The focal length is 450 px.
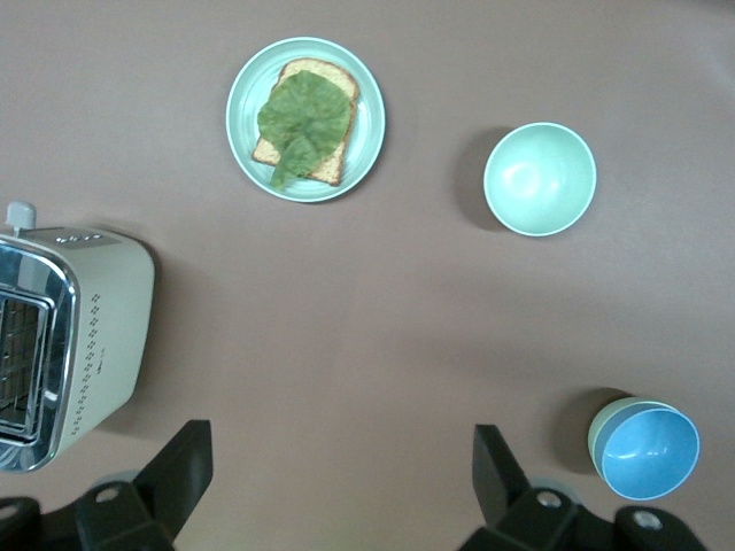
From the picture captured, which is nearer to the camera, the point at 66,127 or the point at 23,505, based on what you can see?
the point at 23,505

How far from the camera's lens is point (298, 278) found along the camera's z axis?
615 mm

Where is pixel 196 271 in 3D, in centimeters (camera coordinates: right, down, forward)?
(-24.1, -1.2, 61.5)

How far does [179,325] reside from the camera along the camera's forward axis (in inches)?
24.71

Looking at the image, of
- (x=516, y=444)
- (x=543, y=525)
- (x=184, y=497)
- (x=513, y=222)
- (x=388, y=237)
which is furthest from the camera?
(x=516, y=444)

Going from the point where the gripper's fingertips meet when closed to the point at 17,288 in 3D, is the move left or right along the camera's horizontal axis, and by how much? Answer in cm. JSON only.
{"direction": "left", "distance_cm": 34.1}

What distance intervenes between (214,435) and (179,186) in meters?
0.361

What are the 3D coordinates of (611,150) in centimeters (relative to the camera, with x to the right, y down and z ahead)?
(31.7, -17.1, 58.2)

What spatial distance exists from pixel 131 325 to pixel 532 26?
0.634 m

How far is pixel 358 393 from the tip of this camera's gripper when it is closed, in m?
0.485

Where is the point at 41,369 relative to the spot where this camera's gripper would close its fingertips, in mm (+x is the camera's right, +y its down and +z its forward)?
(-331, 30, 293)

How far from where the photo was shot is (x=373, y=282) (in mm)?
614

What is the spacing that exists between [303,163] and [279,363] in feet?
0.918

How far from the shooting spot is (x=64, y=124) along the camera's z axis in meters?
0.586

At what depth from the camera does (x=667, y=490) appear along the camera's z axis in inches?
23.39

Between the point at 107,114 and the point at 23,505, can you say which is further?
the point at 107,114

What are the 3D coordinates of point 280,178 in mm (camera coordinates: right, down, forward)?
(-115, -129, 564)

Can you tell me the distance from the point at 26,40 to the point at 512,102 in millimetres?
631

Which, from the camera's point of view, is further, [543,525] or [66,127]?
[66,127]

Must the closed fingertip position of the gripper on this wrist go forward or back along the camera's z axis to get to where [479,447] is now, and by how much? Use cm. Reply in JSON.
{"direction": "back", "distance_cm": 2.3}

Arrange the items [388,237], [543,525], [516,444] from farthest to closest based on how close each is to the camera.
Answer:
[516,444] > [388,237] > [543,525]

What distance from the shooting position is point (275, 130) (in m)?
0.554

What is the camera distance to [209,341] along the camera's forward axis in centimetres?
63.1

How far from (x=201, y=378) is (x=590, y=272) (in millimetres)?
567

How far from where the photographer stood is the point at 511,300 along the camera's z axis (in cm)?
61.4

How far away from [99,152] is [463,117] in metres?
0.486

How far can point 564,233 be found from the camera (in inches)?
23.59
